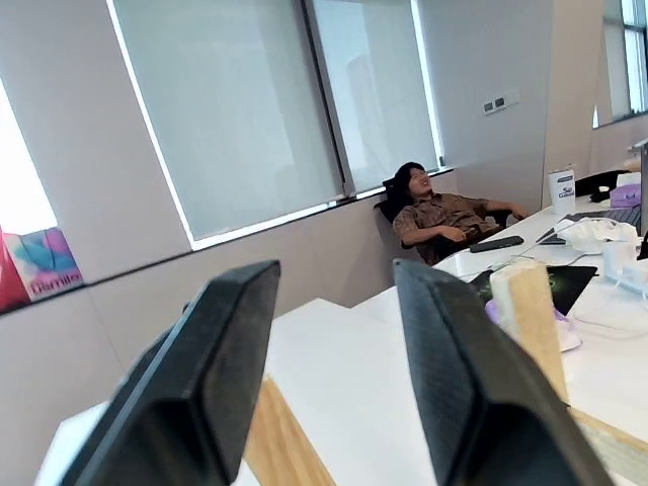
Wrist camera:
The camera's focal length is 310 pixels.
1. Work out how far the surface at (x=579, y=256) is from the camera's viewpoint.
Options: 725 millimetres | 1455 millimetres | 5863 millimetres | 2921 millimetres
725 millimetres
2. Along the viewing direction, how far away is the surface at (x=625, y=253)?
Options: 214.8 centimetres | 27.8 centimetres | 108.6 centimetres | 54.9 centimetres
54.9 centimetres
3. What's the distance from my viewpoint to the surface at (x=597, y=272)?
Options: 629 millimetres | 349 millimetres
629 millimetres
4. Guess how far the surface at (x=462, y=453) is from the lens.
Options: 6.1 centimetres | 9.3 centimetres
6.1 centimetres
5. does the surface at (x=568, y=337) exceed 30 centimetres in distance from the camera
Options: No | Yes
Yes
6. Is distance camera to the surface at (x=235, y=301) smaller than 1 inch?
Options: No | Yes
No
